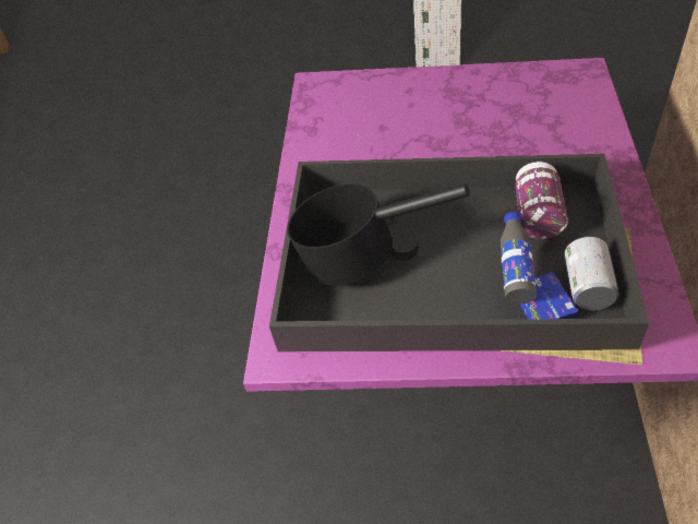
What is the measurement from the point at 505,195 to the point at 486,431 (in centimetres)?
95.1

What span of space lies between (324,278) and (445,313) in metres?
0.221

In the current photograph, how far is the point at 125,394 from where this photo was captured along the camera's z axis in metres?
2.259

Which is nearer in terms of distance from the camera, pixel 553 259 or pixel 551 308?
pixel 551 308

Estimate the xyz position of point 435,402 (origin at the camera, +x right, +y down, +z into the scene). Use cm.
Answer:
(27.3, 44.0, 211.3)

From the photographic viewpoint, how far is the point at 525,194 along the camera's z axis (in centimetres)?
123.6

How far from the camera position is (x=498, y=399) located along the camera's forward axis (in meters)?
2.095

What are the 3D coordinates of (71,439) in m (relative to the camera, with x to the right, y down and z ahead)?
(-0.868, 0.556, 2.174)

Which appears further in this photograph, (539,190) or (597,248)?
(539,190)

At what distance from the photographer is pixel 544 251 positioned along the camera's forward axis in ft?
4.052

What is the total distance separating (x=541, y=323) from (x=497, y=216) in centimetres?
31.6

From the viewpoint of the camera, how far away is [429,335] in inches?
43.01

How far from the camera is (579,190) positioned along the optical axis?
1.327 m

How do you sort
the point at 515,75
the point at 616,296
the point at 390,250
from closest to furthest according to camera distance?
1. the point at 616,296
2. the point at 390,250
3. the point at 515,75

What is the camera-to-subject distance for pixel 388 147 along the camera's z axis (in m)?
1.477

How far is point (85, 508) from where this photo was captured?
2021mm

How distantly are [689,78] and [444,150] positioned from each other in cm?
63.6
